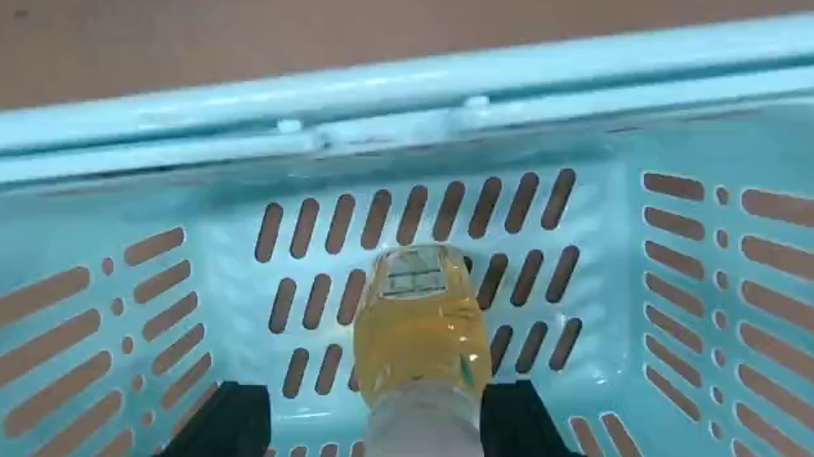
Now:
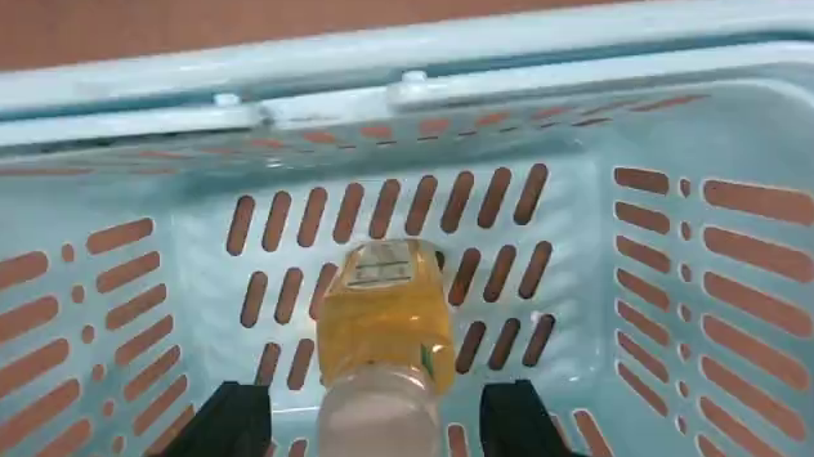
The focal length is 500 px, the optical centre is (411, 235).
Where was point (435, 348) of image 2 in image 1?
[472, 358]
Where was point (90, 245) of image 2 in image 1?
[127, 257]
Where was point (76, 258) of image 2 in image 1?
[115, 270]
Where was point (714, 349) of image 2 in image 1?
[752, 357]
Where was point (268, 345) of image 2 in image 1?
[296, 351]
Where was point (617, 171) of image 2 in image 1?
[647, 177]
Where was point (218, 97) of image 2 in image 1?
[281, 123]
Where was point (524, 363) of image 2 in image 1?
[551, 366]
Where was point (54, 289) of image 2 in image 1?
[96, 302]
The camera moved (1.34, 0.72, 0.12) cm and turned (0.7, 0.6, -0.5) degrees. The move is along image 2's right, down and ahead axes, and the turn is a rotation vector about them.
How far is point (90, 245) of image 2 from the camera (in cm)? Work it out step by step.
Match in image 1: (127, 257)
Lens distortion: small
Without the rotation = (127, 257) rotated by (-0.7, -0.6, 0.5) degrees = (120, 261)
Parallax in x = 120 - 90 = 30 px
Pixels from centre = 120 - 411 = -291 px
Depth = (focal length · move right - pixels from centre · move ahead) / parallax = (500 · 1.34 - (-291) · 0.12) / 30 = (670 - (-34.92)) / 30 = 704.92 / 30 = 23.5 cm
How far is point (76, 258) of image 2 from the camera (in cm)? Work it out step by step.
Match in image 1: (115, 270)
Lens distortion: small
Without the rotation = (115, 270) rotated by (-0.7, -0.6, 0.5) degrees = (107, 274)
Parallax in x = 107 - 76 = 31 px
Pixels from centre = 107 - 411 = -304 px
Depth = (focal length · move right - pixels from centre · move ahead) / parallax = (500 · 1.34 - (-304) · 0.12) / 31 = (670 - (-36.48)) / 31 = 706.48 / 31 = 22.8 cm
